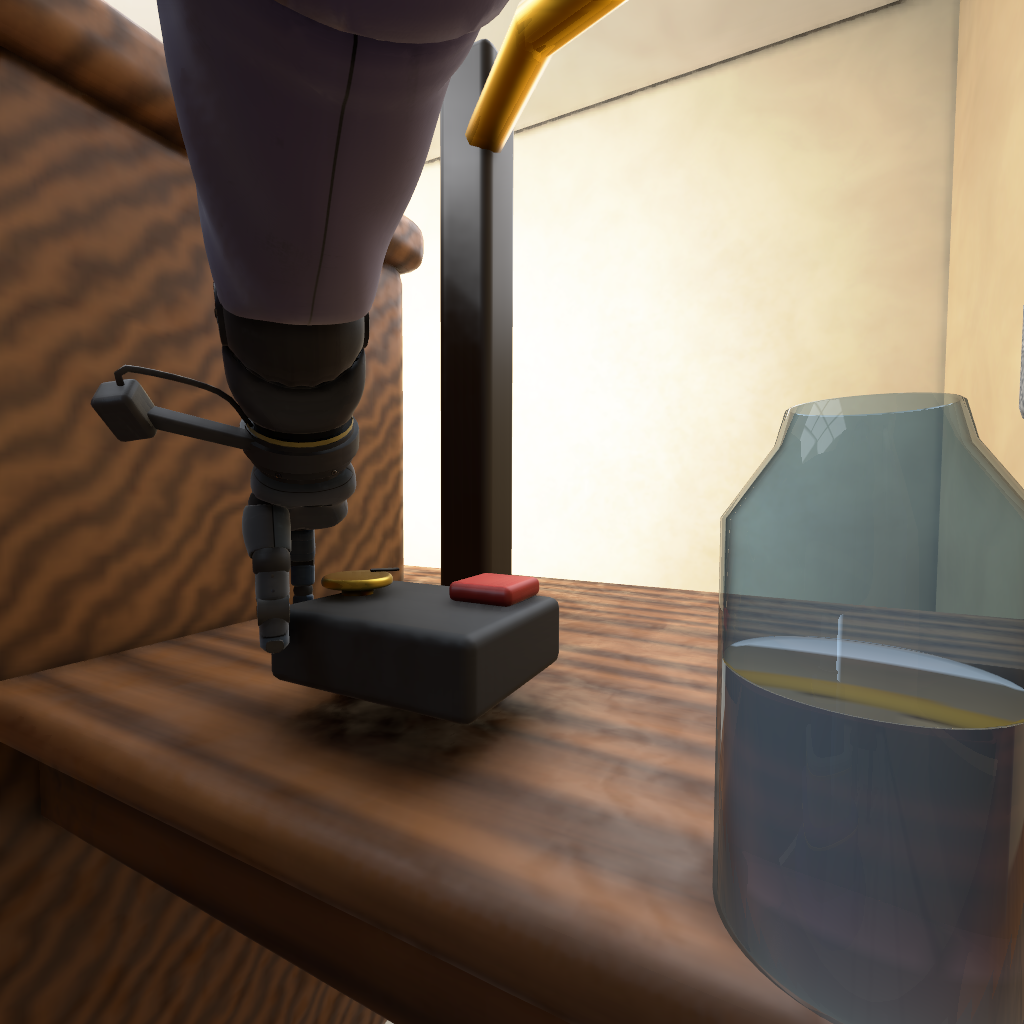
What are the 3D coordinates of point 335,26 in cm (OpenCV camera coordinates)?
(-3.1, -8.5, 9.3)

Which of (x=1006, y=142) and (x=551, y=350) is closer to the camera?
(x=1006, y=142)

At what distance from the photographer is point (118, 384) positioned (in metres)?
0.252

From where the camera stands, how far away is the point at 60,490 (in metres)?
0.455

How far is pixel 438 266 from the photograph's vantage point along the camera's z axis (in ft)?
9.288

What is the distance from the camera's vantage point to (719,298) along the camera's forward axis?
2.203 m

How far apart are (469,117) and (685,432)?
74.11 inches

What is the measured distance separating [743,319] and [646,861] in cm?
232.7

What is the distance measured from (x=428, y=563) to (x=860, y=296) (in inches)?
89.40

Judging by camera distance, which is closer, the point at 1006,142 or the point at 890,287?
the point at 1006,142

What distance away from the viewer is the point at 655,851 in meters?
0.228

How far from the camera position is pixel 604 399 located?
2.443 m

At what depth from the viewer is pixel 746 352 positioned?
7.101ft

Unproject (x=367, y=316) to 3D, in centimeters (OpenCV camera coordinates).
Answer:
(-7.5, -10.2, 27.7)

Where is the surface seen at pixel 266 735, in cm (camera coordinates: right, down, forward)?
(-15.3, 13.9, 33.3)

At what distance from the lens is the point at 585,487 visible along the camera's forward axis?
98.45 inches

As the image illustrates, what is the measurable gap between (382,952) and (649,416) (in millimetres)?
2276

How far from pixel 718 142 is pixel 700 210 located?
0.869ft

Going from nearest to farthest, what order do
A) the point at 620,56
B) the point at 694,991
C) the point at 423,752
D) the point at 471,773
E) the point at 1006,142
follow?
1. the point at 694,991
2. the point at 471,773
3. the point at 423,752
4. the point at 1006,142
5. the point at 620,56

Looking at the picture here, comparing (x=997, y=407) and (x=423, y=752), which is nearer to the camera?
(x=423, y=752)

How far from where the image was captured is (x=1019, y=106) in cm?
128.5

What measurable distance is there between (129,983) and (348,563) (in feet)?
1.550

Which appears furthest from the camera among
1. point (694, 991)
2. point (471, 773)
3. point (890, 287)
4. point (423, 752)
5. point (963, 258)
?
point (890, 287)
